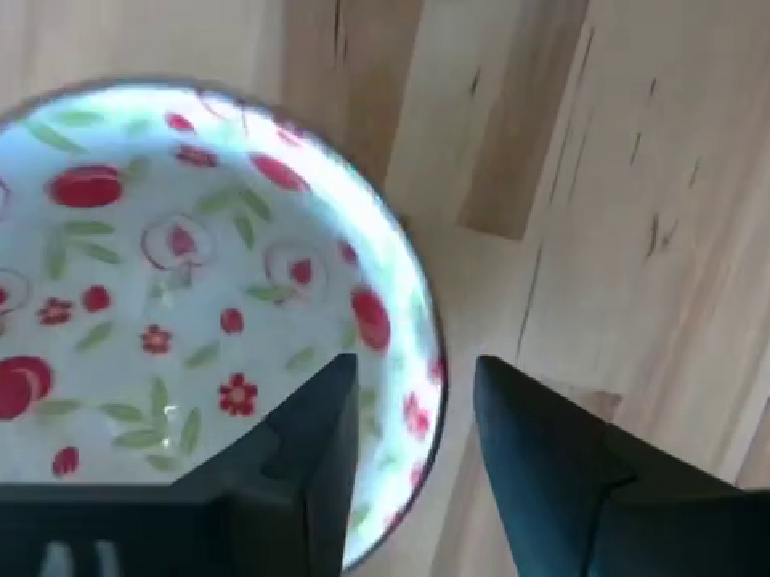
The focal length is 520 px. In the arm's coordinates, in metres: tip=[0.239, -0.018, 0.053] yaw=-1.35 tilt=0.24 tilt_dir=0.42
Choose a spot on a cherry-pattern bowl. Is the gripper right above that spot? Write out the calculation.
Cherry-pattern bowl: at (158, 254)
Going straight down, the gripper lands at: (418, 333)
Offset right in the picture ≈ -0.076 m
Offset up in the picture ≈ 0.025 m
Picture right, in the arm's axes = (cos(yaw), sin(yaw)) = (cos(-1.35), sin(-1.35)) = (0.219, -0.976)
Picture up, in the arm's axes = (-sin(yaw), cos(yaw)) = (0.976, 0.219)
Move = offset right * picture right + offset up * picture up = -0.076 * (0.219, -0.976) + 0.025 * (0.976, 0.219) = (0.008, 0.080) m
Target = tip + move = (0.239, -0.018) + (0.008, 0.080) = (0.247, 0.062) m
Distance to move = sqrt(0.008^2 + 0.080^2) = 0.080 m
Lined up (within 0.02 m)? 0.080 >= 0.02, so no
